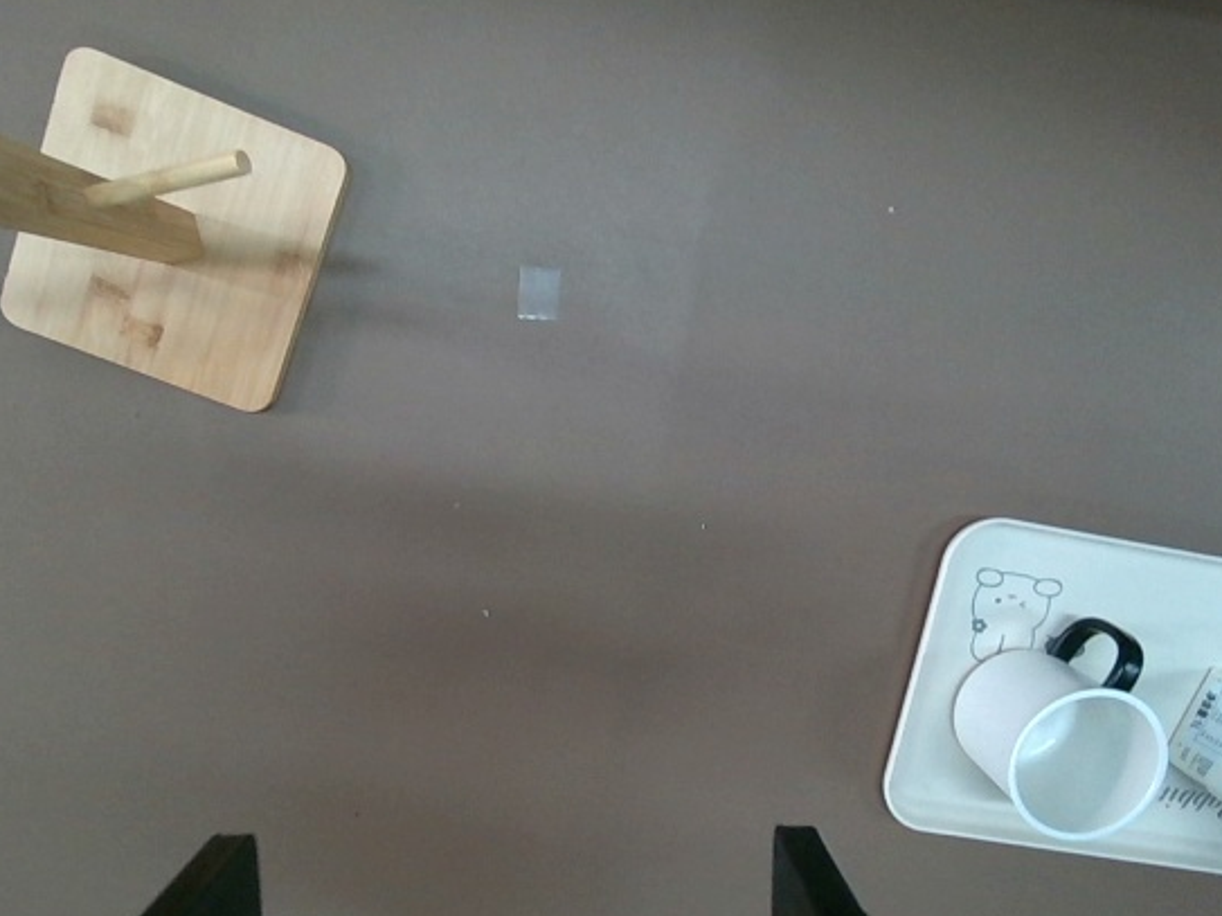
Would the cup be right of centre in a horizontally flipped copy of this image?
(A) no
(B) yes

A

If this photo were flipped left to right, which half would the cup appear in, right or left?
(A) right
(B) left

B

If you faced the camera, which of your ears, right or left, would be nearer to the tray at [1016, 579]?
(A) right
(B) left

B

